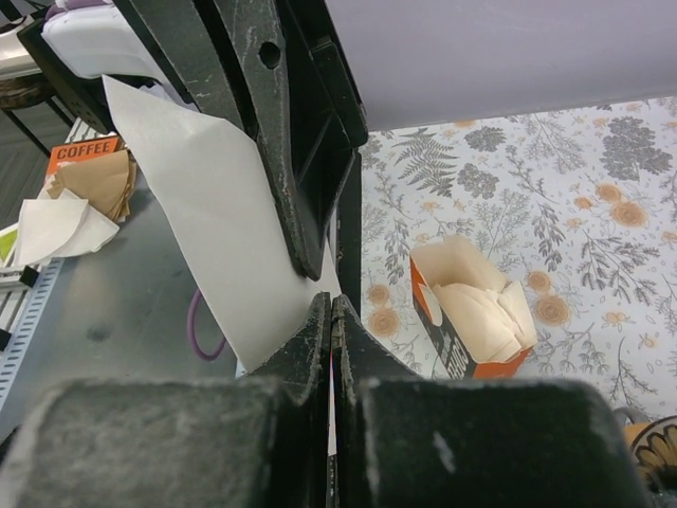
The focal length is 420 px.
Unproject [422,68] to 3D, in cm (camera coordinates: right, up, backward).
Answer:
(14.1, 30.8, -67.8)

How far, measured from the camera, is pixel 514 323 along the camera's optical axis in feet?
1.258

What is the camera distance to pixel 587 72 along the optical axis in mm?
679

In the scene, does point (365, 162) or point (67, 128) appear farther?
point (67, 128)

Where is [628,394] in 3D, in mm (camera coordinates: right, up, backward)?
(309, -147, -434)

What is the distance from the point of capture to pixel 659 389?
431 millimetres

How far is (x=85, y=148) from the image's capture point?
766 mm

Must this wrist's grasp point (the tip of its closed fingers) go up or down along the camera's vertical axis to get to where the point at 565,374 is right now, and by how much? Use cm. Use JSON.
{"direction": "down", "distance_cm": 11.4}

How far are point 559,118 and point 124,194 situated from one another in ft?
2.407

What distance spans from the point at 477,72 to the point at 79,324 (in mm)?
742

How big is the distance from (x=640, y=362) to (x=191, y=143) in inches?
20.54

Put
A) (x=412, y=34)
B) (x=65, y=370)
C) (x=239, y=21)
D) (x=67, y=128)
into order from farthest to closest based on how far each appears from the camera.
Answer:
(x=67, y=128) → (x=412, y=34) → (x=65, y=370) → (x=239, y=21)

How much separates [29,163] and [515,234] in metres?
2.602

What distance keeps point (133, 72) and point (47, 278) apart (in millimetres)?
457

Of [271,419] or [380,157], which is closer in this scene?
[271,419]

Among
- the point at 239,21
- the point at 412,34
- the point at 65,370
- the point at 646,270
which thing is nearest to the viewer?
the point at 239,21

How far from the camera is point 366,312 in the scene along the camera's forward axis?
1.774 feet

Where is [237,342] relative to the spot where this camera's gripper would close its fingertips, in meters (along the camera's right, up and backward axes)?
(-0.026, -0.007, 0.033)

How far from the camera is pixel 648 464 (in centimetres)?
28.7

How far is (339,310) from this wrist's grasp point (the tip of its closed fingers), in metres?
0.023

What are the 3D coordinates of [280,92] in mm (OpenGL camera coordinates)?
(-20, 58, -146)

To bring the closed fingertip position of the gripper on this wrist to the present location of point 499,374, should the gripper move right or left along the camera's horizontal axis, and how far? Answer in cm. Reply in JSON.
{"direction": "right", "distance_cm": 15.8}

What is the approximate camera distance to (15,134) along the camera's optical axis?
242.8 cm

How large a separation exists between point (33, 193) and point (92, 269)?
187.6cm

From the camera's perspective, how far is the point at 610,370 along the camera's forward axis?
1.472 feet

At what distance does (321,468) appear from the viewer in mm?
61

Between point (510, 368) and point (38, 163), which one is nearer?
point (510, 368)
